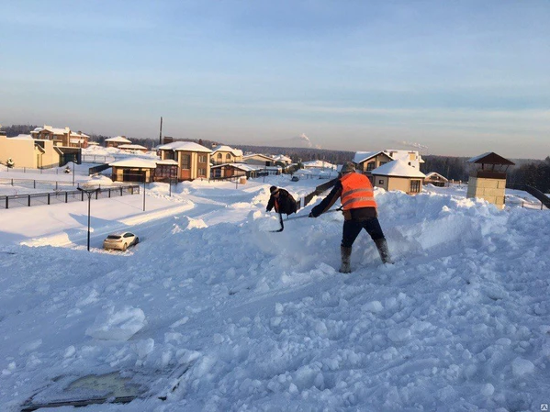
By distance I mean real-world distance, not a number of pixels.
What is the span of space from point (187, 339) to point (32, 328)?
2.63 meters

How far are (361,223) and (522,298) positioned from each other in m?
2.47

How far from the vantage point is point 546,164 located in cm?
7111

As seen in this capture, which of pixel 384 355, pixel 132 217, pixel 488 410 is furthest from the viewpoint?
pixel 132 217

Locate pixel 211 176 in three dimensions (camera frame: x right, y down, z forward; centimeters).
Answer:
(-973, -451, 6643)

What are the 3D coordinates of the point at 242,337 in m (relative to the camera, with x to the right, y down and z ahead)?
(-0.36, 1.47, 4.86)

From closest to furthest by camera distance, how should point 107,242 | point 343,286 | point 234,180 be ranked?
point 343,286 < point 107,242 < point 234,180

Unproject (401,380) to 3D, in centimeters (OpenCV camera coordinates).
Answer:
(107, 147, 364)

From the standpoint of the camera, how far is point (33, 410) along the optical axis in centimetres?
391

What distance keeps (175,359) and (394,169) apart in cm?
3262

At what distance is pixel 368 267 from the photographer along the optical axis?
680cm

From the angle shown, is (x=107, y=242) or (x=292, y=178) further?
(x=292, y=178)

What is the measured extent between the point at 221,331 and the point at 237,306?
91cm

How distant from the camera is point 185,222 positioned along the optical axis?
17.7 meters

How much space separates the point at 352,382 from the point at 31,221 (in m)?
25.9

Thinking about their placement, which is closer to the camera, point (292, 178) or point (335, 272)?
point (335, 272)

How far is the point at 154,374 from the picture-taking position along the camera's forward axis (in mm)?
4366

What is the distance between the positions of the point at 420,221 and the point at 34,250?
11.3 meters

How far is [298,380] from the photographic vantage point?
3.88 metres

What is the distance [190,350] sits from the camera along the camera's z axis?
15.4 ft

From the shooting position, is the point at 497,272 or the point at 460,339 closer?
the point at 460,339

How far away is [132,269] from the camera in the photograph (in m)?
8.31

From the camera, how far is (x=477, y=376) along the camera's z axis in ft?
12.1
